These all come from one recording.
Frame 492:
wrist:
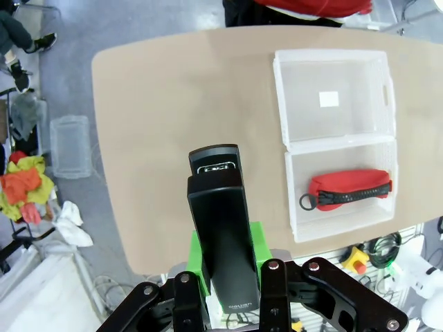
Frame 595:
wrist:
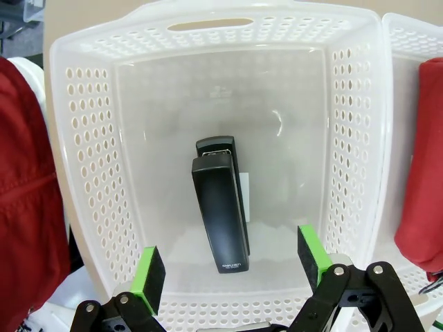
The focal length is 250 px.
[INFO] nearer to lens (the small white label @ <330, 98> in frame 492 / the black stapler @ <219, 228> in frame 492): the black stapler
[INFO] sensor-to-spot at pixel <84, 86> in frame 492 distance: 1210 millimetres
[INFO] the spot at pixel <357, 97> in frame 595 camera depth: 152 millimetres
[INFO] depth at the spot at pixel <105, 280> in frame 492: 1547 millimetres
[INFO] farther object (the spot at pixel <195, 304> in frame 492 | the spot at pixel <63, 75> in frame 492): the spot at pixel <63, 75> in frame 492
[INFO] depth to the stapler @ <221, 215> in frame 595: 166 millimetres
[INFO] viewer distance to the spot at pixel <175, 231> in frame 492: 584 millimetres
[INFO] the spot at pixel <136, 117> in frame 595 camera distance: 199 millimetres
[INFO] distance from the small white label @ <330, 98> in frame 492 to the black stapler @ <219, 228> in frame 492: 580 millimetres
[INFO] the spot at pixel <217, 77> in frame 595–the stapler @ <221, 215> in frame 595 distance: 108 millimetres
